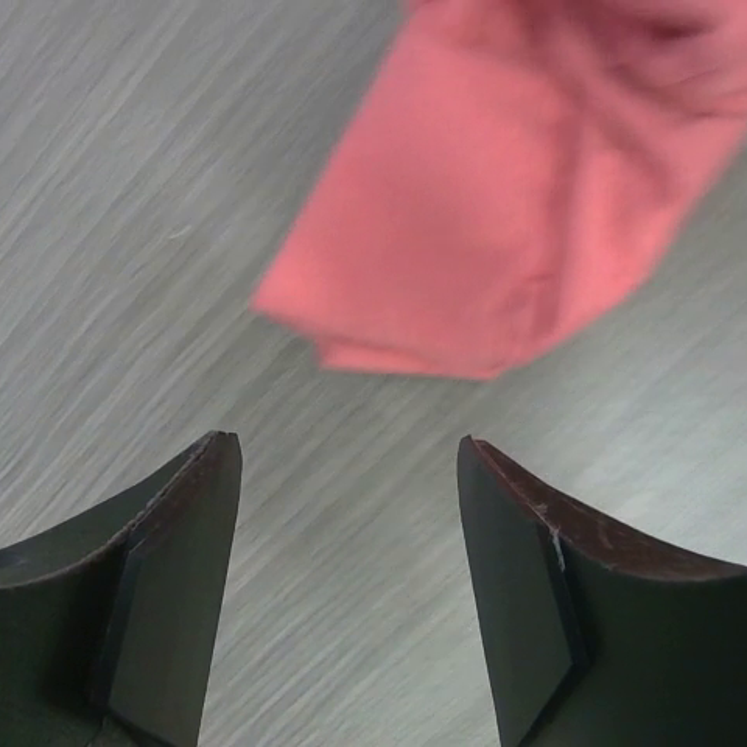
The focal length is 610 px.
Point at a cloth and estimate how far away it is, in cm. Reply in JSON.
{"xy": [523, 159], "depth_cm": 17.7}
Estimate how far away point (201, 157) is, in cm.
22.8
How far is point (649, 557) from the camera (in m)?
0.075
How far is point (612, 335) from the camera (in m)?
0.202
